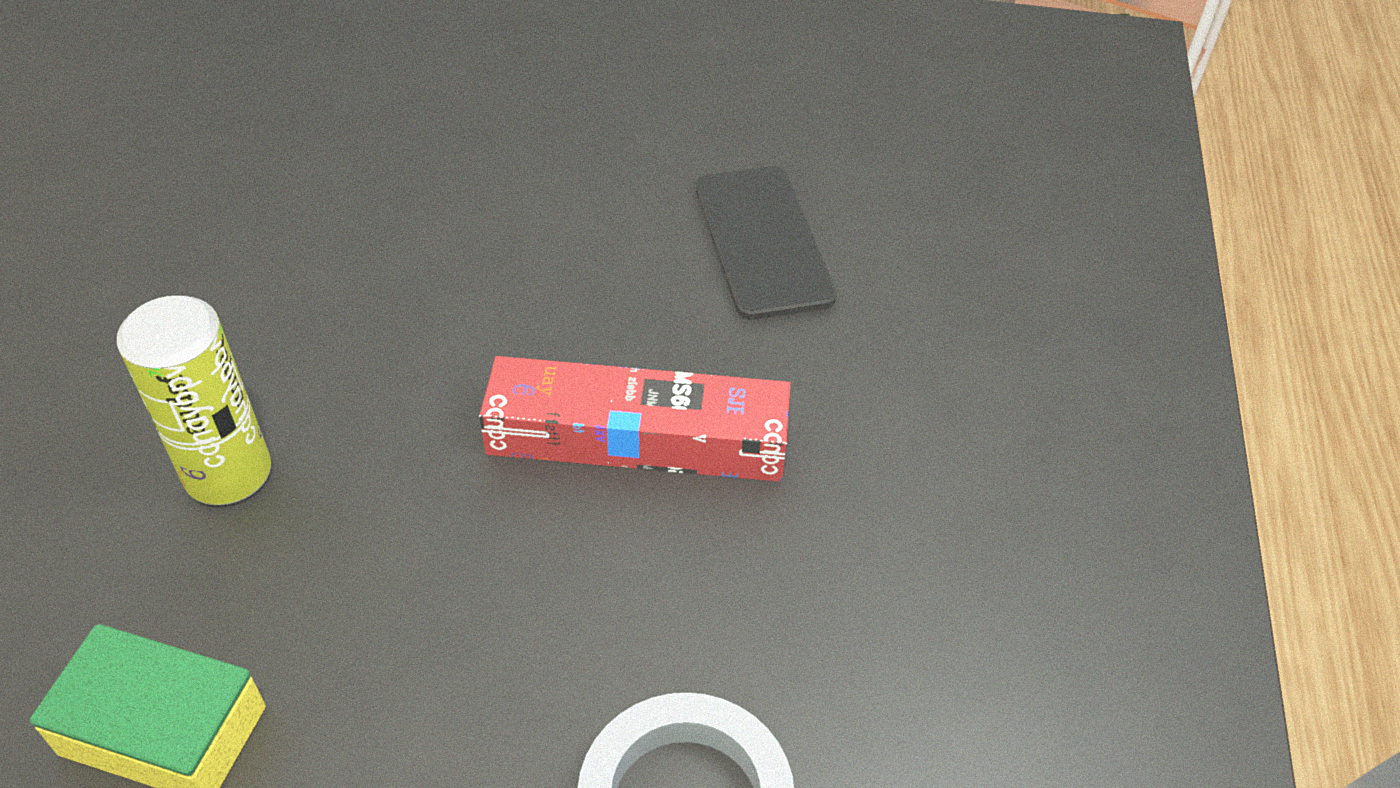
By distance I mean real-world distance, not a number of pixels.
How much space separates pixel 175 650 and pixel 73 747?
67 mm

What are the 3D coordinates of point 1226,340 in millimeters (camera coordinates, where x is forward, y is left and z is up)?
(895, -365, 37)

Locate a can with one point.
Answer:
[195,398]

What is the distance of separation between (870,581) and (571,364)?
229 mm

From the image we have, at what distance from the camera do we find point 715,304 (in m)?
0.905

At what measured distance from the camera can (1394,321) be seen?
1.803m

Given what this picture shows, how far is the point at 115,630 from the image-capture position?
2.241 ft

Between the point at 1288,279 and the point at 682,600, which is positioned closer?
the point at 682,600

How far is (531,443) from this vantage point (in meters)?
0.801

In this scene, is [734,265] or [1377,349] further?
[1377,349]

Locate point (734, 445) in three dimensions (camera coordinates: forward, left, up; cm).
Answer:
(78.3, -2.1, -3.1)

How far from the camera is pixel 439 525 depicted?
0.780m

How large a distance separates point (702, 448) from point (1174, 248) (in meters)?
0.411

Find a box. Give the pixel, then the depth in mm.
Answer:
(636,418), 787 mm

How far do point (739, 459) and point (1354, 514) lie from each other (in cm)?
111.8

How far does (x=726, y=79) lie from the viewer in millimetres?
1073

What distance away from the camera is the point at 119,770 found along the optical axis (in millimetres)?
665

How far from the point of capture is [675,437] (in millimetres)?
783

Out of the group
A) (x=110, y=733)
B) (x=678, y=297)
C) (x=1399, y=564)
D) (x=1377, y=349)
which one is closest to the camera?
(x=110, y=733)
